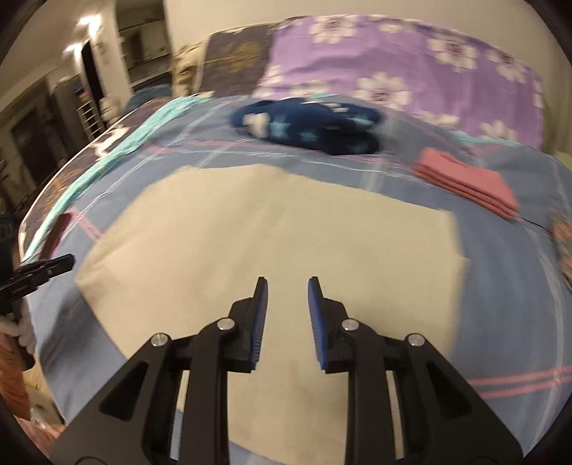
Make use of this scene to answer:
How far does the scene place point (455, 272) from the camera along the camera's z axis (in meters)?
0.17

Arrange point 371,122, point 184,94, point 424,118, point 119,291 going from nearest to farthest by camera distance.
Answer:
point 119,291 → point 371,122 → point 424,118 → point 184,94

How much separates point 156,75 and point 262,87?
276.4 centimetres

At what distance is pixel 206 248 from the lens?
0.23 metres

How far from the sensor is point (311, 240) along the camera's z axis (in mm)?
232

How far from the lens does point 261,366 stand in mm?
146

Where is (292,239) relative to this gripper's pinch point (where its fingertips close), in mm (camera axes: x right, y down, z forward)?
(4, -23, 107)

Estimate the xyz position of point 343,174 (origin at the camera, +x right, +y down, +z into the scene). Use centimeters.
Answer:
(8.4, -7.8, 31.1)

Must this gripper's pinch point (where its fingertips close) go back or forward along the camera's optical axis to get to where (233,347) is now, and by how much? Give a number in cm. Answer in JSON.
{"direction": "back", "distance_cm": 6.1}

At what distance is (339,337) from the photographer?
73 millimetres

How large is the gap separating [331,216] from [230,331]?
20.1 cm

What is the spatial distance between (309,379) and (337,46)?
1.16 m

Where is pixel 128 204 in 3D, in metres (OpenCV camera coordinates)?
(-0.306, -0.042, 0.340)

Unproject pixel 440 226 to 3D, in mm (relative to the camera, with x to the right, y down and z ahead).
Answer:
(181, 0, 212)

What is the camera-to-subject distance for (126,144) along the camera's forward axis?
23.39 inches

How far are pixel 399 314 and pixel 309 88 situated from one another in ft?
3.25

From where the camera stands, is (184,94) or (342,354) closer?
(342,354)

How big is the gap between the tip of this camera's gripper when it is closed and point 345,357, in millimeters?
68

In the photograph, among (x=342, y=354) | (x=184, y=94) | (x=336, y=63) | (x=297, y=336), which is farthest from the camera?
(x=184, y=94)

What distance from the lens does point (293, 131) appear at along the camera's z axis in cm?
40.0

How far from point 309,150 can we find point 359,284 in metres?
0.28

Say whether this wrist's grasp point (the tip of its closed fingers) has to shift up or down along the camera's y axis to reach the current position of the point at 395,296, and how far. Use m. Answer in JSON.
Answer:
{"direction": "down", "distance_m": 0.025}

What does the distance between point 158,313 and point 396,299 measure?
0.746 feet

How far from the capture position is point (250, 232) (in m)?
0.25

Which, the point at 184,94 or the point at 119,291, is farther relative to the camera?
the point at 184,94

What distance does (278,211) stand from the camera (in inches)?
10.50

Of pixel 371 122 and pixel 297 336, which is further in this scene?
pixel 371 122
